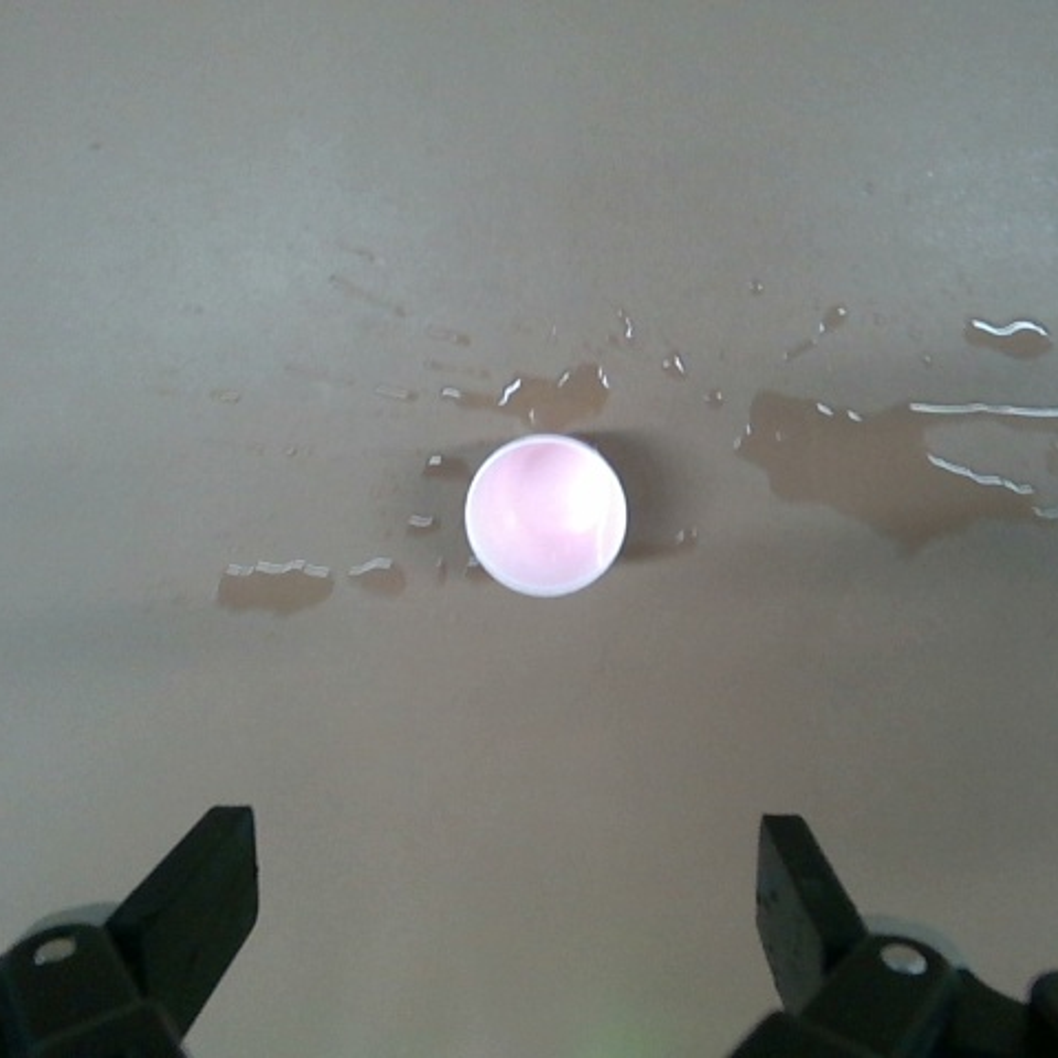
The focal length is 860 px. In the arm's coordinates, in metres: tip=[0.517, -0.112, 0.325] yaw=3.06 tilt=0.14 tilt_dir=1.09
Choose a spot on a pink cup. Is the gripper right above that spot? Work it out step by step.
Pink cup: pixel (547, 516)
Spot straight below the gripper: (571, 547)
Error right in the picture ≈ -0.012 m
Error up in the picture ≈ 0.014 m
Picture right, in the arm's axes = (cos(yaw), sin(yaw)) = (cos(3.06), sin(3.06)) = (-0.997, 0.082)
Picture up, in the arm's axes = (-sin(yaw), cos(yaw)) = (-0.082, -0.997)
Move = error right * picture right + error up * picture up = -0.012 * (-0.997, 0.082) + 0.014 * (-0.082, -0.997) = (0.011, -0.015) m
Goal = tip + move = (0.517, -0.112) + (0.011, -0.015) = (0.528, -0.127) m
Distance to move = sqrt(0.011^2 + (-0.015)^2) = 0.019 m
Lined up (within 0.02 m)? 0.019 < 0.02, so yes
